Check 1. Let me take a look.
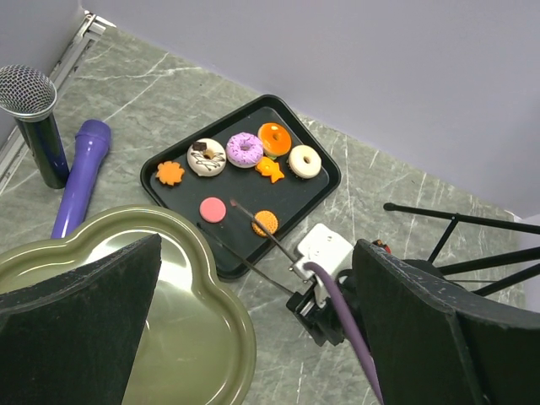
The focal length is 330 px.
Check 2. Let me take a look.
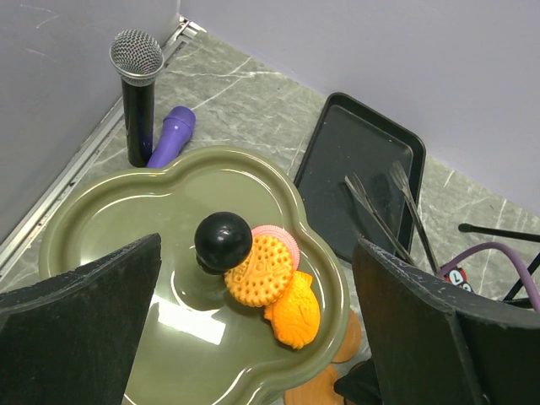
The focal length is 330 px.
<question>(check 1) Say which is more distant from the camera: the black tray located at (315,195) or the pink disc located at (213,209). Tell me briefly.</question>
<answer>The more distant is the black tray.</answer>
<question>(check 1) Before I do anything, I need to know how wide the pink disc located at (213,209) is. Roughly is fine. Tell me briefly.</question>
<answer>Something like 46 mm.</answer>
